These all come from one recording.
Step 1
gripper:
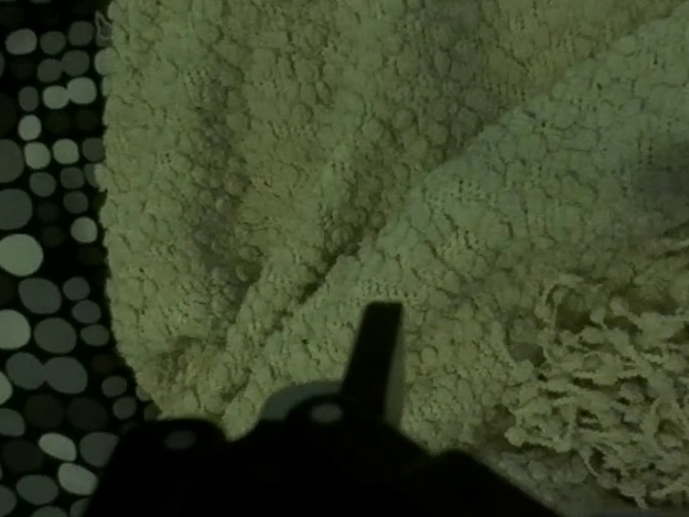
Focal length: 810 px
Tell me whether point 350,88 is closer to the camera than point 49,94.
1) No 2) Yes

2) Yes

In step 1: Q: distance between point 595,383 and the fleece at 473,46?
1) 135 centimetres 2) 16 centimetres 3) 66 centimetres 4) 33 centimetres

2) 16 centimetres

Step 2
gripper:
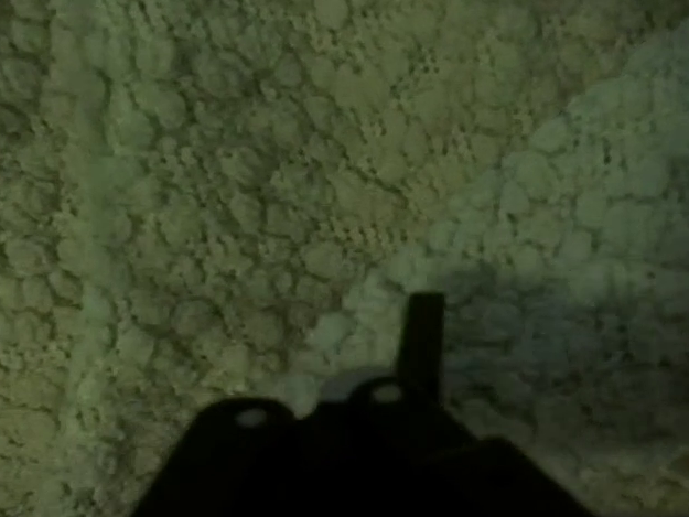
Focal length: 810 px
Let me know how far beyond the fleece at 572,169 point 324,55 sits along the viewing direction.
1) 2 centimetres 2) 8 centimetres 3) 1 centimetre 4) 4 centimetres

4) 4 centimetres

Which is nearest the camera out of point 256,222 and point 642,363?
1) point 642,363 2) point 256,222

1) point 642,363

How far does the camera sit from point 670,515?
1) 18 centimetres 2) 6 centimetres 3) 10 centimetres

1) 18 centimetres

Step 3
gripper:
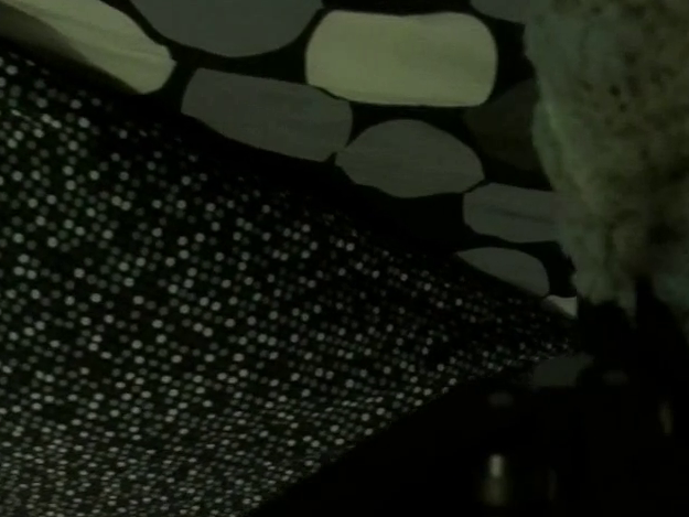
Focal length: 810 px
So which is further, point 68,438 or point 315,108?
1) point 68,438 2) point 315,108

1) point 68,438

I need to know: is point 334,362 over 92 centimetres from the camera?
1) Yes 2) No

2) No

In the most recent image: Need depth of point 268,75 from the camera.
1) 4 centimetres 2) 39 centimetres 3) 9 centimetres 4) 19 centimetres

2) 39 centimetres

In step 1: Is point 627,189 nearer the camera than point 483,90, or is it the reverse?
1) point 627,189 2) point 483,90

1) point 627,189

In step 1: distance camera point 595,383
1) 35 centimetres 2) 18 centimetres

1) 35 centimetres

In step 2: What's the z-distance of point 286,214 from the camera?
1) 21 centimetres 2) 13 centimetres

1) 21 centimetres

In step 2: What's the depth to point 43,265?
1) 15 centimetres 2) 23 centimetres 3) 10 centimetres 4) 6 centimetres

2) 23 centimetres

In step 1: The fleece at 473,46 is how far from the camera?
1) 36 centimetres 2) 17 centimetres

1) 36 centimetres

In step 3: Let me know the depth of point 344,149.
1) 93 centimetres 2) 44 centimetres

2) 44 centimetres

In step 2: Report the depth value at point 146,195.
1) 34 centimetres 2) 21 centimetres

2) 21 centimetres

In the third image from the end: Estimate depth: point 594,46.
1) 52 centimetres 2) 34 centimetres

2) 34 centimetres

